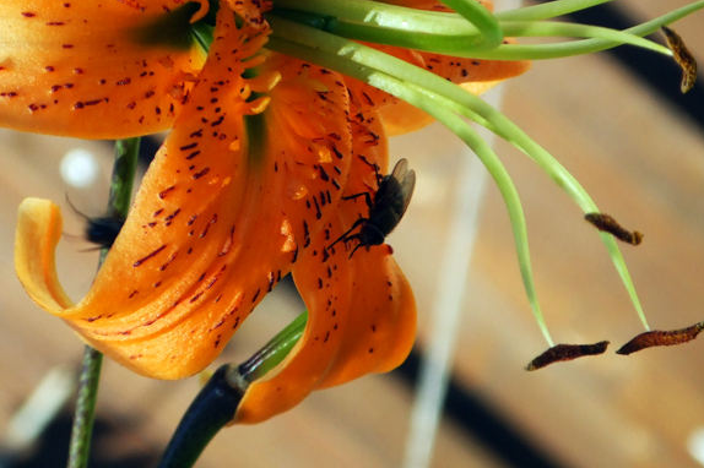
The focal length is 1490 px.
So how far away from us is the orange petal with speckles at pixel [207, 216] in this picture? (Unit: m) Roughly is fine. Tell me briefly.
Close to 0.13 m.
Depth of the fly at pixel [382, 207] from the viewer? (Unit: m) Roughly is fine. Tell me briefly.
0.13 m, roughly.
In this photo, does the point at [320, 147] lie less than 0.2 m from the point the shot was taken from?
Yes
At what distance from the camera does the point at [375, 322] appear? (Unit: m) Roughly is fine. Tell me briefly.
I'd estimate 0.14 m.
